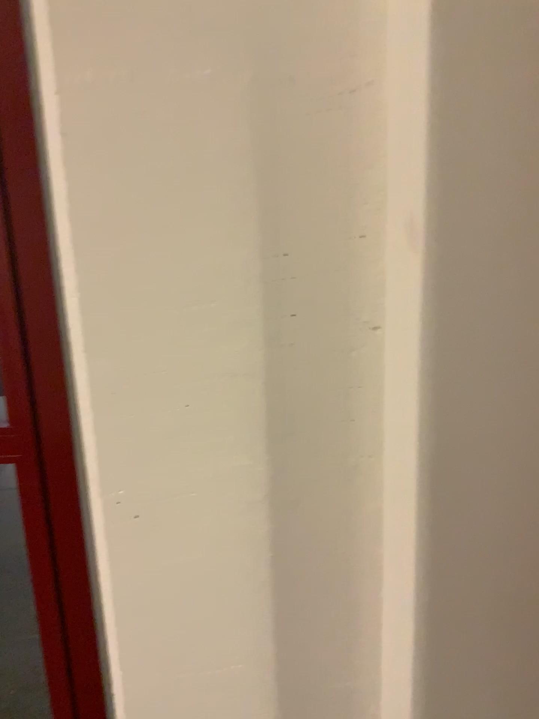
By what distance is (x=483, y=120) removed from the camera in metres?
0.65

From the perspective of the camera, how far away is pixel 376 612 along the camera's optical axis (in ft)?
2.94

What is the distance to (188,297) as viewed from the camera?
2.43 ft

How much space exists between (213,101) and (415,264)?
0.31 meters

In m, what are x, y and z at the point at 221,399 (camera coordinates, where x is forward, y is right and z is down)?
(0.78, -0.06, 0.06)

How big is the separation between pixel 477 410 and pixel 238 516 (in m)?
0.35

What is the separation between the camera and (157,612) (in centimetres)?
84

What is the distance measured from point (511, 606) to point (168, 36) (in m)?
0.84

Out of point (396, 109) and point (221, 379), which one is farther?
point (221, 379)

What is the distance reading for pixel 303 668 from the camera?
90 cm

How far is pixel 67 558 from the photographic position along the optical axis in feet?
4.74

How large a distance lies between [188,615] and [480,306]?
22.8 inches

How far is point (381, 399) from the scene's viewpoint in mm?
781

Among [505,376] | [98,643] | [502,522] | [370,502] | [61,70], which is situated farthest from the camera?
[98,643]

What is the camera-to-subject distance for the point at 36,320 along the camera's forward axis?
51.7 inches

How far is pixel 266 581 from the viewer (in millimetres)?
856

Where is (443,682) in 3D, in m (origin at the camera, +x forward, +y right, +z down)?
(0.83, 0.24, 0.46)

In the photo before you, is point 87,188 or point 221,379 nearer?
point 87,188

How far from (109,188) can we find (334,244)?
0.92ft

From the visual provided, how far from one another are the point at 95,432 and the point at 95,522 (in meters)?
0.14

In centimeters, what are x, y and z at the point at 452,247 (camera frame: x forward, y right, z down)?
(68, 21, -12)

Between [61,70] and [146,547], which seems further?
[146,547]

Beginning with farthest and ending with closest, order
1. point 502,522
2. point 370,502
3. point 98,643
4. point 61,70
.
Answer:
1. point 98,643
2. point 370,502
3. point 502,522
4. point 61,70
